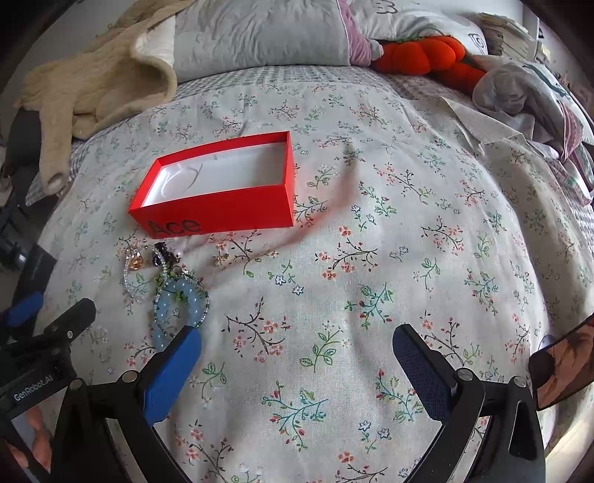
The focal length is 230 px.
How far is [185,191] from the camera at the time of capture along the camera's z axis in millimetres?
226

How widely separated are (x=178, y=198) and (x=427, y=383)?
0.265 m

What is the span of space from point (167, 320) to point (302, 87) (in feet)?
1.517

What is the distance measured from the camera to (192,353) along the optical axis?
9.4 centimetres

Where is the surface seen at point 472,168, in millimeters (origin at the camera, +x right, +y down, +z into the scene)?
(277, -148, 263)

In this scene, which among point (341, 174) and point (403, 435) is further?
point (341, 174)

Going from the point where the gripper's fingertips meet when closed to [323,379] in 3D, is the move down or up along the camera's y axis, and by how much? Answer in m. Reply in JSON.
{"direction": "down", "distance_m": 0.050}

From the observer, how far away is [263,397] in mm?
143

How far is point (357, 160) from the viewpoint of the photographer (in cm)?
26.4

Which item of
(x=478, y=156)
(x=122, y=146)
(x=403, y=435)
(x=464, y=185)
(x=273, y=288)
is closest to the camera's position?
(x=403, y=435)

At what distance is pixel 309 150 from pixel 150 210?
0.708ft

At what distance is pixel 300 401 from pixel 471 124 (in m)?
0.538

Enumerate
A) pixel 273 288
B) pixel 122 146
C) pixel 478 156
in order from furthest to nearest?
1. pixel 122 146
2. pixel 478 156
3. pixel 273 288

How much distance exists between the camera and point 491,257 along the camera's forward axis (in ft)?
0.631

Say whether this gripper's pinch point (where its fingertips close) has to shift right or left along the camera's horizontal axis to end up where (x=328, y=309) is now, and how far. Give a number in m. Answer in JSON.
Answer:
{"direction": "right", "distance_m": 0.024}

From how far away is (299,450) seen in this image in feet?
0.403

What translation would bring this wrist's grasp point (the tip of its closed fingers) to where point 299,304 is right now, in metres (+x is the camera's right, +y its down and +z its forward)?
(0.000, -0.001, 0.059)

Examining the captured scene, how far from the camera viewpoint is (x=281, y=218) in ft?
0.702

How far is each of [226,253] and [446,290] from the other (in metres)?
0.215

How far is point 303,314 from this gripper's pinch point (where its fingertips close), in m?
0.055

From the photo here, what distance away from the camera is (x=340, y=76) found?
41.5 centimetres

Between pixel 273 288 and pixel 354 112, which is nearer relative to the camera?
pixel 273 288

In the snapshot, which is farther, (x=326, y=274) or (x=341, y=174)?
(x=341, y=174)

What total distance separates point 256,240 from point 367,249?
0.352ft

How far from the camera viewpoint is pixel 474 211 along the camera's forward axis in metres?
0.224

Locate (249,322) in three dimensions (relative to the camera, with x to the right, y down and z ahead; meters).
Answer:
(-0.040, 0.050, 0.181)

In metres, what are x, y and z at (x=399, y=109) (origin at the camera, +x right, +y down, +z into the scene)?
(0.201, -0.303, 0.349)
